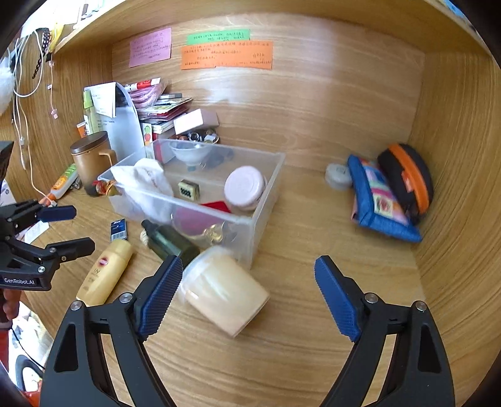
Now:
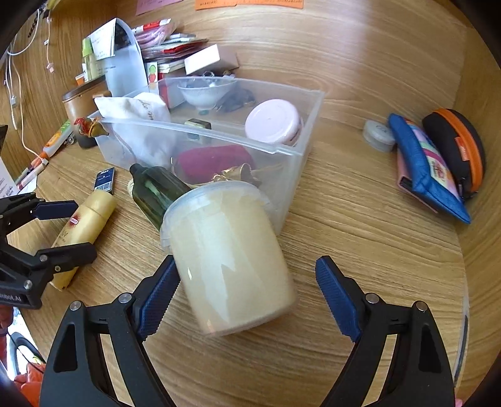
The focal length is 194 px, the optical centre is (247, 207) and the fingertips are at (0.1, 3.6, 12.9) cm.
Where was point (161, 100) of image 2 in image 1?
[159, 165]
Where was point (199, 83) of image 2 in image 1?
[187, 144]
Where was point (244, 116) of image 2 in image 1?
[224, 175]
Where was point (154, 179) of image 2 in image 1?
[163, 233]
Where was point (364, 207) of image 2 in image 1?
[320, 242]
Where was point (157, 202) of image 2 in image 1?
[167, 250]
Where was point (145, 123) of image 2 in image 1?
[152, 192]
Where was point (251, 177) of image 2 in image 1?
[229, 229]
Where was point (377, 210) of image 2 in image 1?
[331, 244]
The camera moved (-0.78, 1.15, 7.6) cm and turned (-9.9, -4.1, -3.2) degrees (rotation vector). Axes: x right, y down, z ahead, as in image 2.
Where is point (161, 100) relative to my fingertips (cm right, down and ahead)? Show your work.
In image 1: (159, 165)
Lens distortion: too large to triangulate
Depth by eye: about 18.6 cm
Right of the camera: about -10.1 cm
Down from the camera: about -12.7 cm
From the fingertips = (right, down, depth) - fingertips = (-10.1, -12.7, 18.6) - (0.1, 3.6, 12.9) = (-10.2, -16.3, 5.7) cm
Between the fingers? no
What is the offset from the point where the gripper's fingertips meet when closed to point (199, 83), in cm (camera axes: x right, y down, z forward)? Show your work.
In image 1: (187, 144)
Lens distortion: too large to triangulate
Depth by eye: about 24.6 cm
Right of the camera: about -7.3 cm
Down from the camera: about -19.0 cm
From the fingertips = (right, down, depth) - fingertips = (-7.3, -19.0, 24.6) - (0.1, 3.6, 12.9) = (-7.4, -22.6, 11.7) cm
Between the fingers? no
